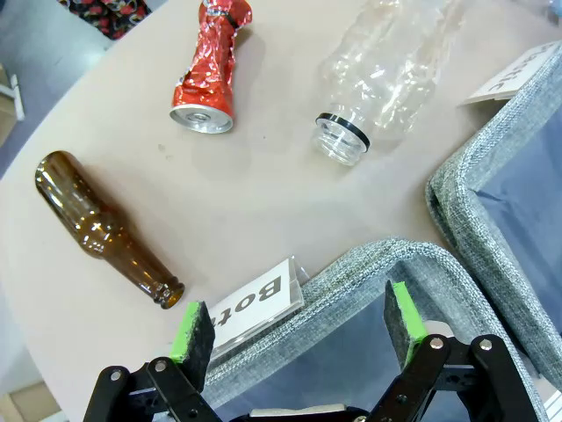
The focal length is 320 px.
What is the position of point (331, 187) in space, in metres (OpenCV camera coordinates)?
(0.039, -0.022, 0.251)

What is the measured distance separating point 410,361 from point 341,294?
0.082 m

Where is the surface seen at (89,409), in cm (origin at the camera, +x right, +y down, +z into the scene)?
(-5.8, 5.8, 7.0)

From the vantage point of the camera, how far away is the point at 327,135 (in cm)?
20.3

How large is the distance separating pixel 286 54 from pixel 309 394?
29.8 centimetres

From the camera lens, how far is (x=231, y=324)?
19.5 cm

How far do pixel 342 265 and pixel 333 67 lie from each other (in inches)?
5.22

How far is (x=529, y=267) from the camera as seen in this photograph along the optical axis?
8.23 inches

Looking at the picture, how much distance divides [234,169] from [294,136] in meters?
0.057

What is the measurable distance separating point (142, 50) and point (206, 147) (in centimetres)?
15.5

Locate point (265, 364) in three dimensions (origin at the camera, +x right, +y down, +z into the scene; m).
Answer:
(-0.013, 0.119, 0.237)

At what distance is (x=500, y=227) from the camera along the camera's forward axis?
218 mm

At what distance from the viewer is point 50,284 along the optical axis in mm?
288

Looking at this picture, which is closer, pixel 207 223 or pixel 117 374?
pixel 117 374

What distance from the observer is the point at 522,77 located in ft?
0.563

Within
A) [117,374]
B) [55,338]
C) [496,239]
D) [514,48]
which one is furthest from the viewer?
[55,338]

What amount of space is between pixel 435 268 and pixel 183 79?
0.225 metres

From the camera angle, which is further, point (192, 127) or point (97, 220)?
point (192, 127)

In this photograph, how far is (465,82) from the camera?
0.241 m

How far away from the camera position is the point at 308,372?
23.5cm

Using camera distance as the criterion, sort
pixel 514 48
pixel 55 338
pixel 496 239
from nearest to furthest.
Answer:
pixel 496 239 → pixel 514 48 → pixel 55 338

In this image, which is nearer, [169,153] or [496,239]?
[496,239]

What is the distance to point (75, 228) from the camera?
235 millimetres
